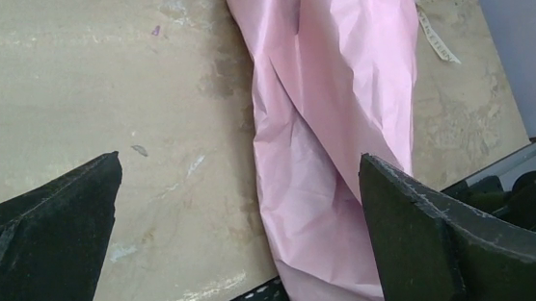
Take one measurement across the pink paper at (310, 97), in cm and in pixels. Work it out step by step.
True span ≈ 13.6 cm
Opposite edges: (254, 107), (414, 80)
Span in pixels = sqrt((414 - 254)^2 + (107 - 80)^2) = 162 px
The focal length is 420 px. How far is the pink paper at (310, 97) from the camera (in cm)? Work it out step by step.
Distance = focal length * true span / span in pixels = 420 * 13.6 / 162 = 35.3 cm
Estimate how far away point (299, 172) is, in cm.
37.6
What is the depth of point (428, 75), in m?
0.597
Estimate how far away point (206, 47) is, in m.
0.402
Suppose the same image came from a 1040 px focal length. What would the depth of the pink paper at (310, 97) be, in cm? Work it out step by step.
Distance = focal length * true span / span in pixels = 1040 * 13.6 / 162 = 87.3 cm
